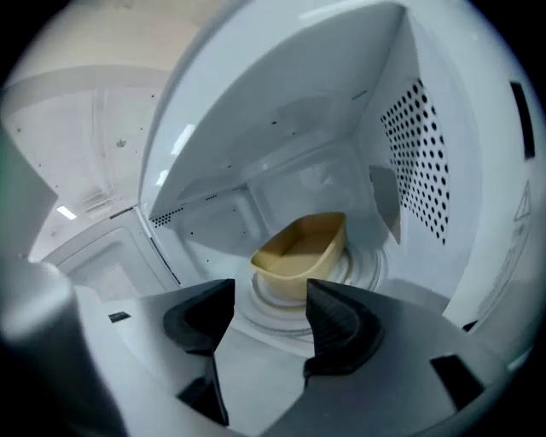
Input: distance camera pixel column 163, row 282
Output: The picture puts pixel column 163, row 282 at a depth of 160 mm.
Input: distance camera pixel column 165, row 250
Output: The picture puts pixel column 165, row 250 at a depth of 171 mm.
Input: distance camera pixel column 170, row 257
Output: The picture puts pixel column 170, row 257 at a depth of 176 mm.
Input: distance camera pixel column 190, row 308
Output: The picture puts pixel column 190, row 308 at a depth of 46 mm.
Input: distance camera pixel column 170, row 283
Output: The picture puts pixel column 170, row 283 at a depth of 168 mm.
Input: distance camera pixel column 174, row 270
Output: The picture puts pixel column 174, row 270 at a depth of 177 mm.
Input: Guess how far pixel column 181, row 273 is from the lens.
Output: The camera is separated from pixel column 181, row 273 by 185 mm.
